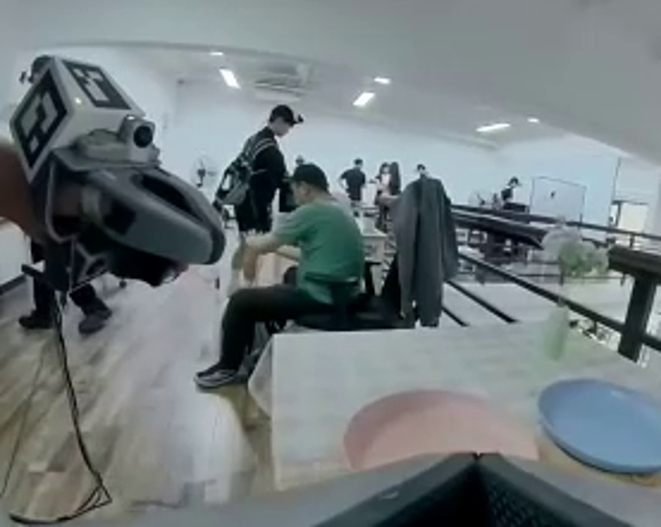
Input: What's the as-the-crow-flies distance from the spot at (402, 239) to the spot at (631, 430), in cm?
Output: 119.0 centimetres
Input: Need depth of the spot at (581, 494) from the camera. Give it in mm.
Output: 65 millimetres
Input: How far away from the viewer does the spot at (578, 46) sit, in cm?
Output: 283.8 centimetres
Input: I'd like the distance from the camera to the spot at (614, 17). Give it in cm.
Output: 243.1 centimetres
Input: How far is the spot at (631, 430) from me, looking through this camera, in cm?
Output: 38.8 centimetres
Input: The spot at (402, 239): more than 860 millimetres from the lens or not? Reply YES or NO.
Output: YES
